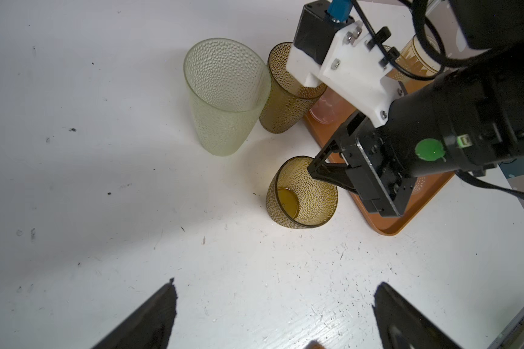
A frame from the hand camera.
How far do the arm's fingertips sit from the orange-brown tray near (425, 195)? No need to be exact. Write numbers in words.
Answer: forty centimetres
